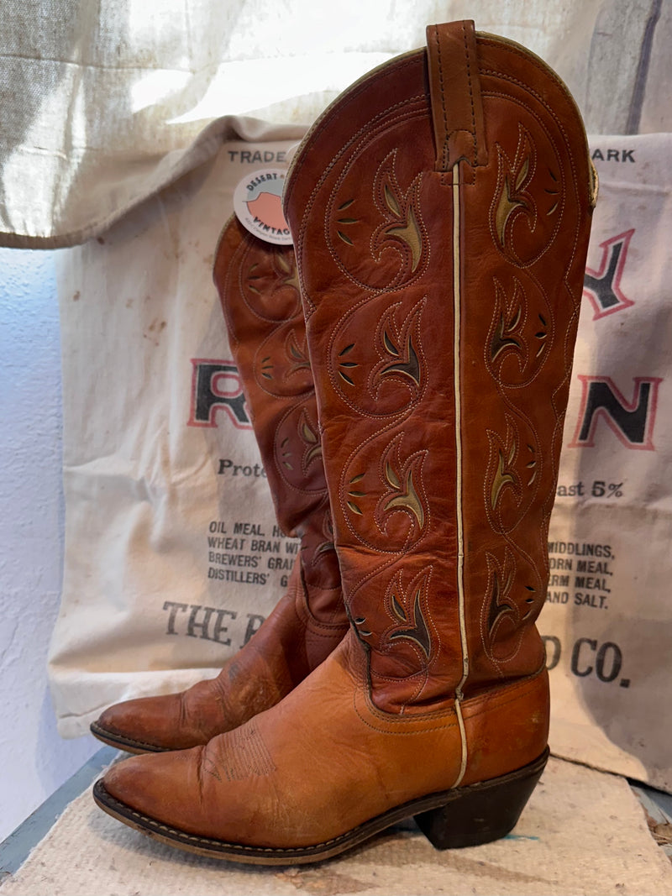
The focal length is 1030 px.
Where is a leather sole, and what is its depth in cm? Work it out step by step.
Position in the image: (430, 815)
Opposite edges: (111, 815), (523, 804)
Apparent span = sqrt((523 - 111)**2 + (815 - 804)**2) = 412 px
Real span ~ 24.0 cm
Distance = focal length * real span / apparent span = 1030 * 24.0 / 412 = 60.0 cm
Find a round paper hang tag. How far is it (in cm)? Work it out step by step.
Position in the image: (263, 205)
Opposite edges: (254, 171), (275, 244)
Apparent span = sqrt((275 - 254)**2 + (244 - 171)**2) = 76 px
Real span ~ 5.5 cm
Distance = focal length * real span / apparent span = 1030 * 5.5 / 76 = 74.5 cm
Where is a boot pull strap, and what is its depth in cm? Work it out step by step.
Position in the image: (455, 94)
Opposite edges: (450, 23), (460, 159)
Apparent span = sqrt((460 - 450)**2 + (159 - 23)**2) = 136 px
Real span ~ 6.9 cm
Distance = focal length * real span / apparent span = 1030 * 6.9 / 136 = 52.3 cm
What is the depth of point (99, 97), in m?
0.801
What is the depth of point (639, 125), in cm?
78.7
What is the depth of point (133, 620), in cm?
85.2
